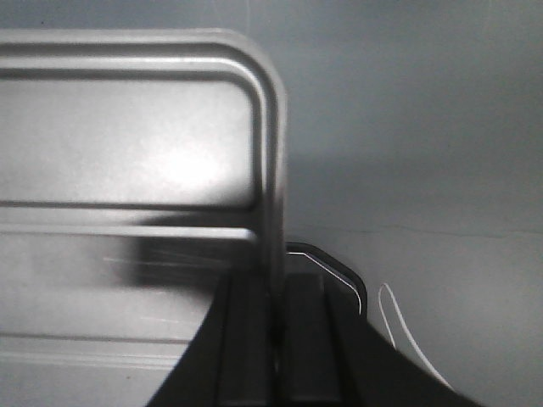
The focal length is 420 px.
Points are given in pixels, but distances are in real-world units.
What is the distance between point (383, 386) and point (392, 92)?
94.4 cm

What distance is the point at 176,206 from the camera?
13.4 cm

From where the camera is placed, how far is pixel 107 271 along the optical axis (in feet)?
0.442

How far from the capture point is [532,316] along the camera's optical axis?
3.361ft

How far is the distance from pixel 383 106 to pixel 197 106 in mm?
880

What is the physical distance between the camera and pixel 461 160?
3.196 feet

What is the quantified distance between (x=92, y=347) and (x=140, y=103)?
88 mm

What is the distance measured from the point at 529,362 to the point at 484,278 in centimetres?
24.5

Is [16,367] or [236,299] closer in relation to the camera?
[236,299]

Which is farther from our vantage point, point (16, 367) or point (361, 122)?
point (361, 122)

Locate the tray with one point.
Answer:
(128, 144)

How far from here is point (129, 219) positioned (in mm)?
132

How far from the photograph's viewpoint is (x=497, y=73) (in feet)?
3.096

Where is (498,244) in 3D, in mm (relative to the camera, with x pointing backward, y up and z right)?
(-1004, -131, 538)

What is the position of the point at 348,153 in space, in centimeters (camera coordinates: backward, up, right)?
(-98.2, 8.5, 18.0)

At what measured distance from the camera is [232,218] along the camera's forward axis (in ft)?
0.445

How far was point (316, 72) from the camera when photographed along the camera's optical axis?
0.945 m
